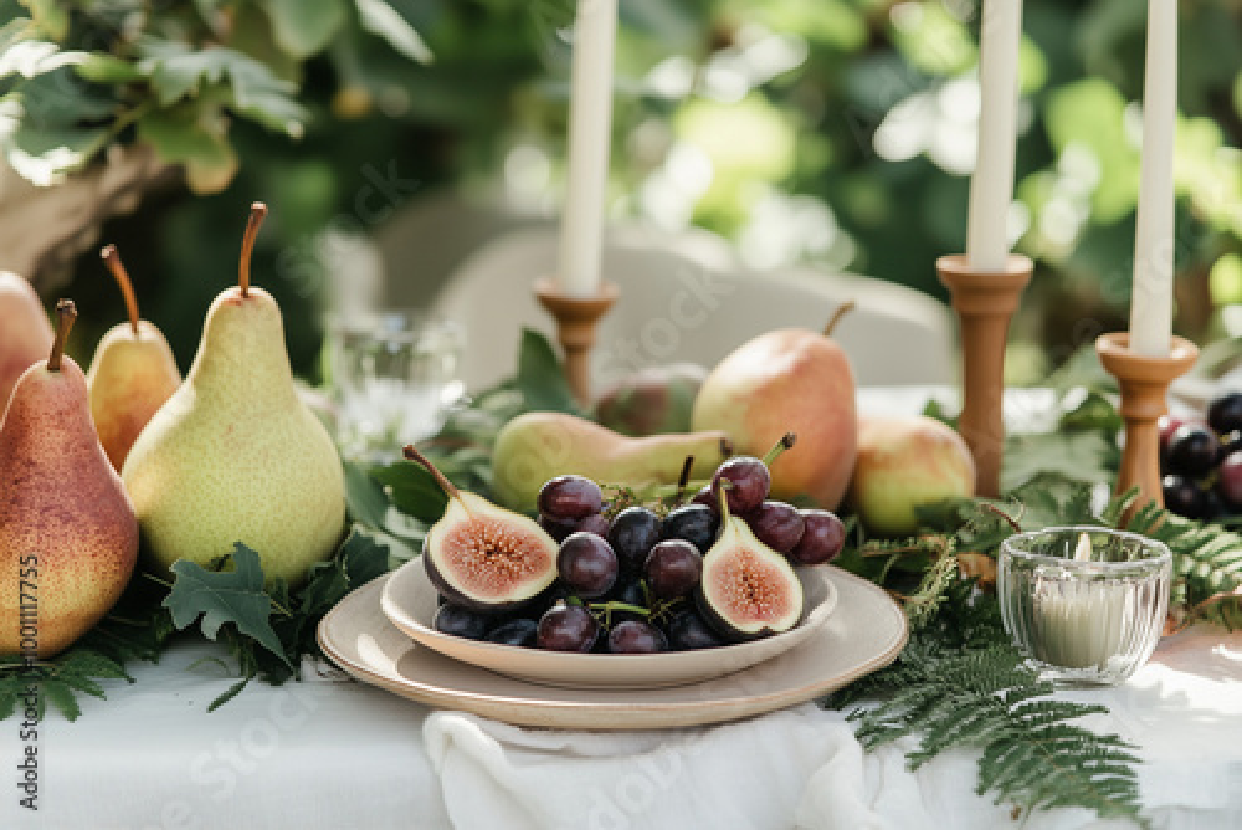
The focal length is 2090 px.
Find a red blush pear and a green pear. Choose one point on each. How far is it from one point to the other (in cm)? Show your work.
Red blush pear: at (788, 406), depth ≈ 87.5 cm
Green pear: at (237, 448), depth ≈ 78.5 cm
Gap in the image plane ≈ 21.5 cm
Depth gap = 87.5 - 78.5 = 9.0 cm
Straight-line distance = √(gap in the image plane² + depth gap²) = √(21.5² + 9.0²) = 23.3 cm
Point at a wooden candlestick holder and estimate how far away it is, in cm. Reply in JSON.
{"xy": [984, 356], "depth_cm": 91.8}
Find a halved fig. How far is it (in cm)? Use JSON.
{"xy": [485, 550], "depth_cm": 74.9}
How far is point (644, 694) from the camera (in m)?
0.73
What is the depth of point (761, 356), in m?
0.89
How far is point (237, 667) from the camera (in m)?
0.78
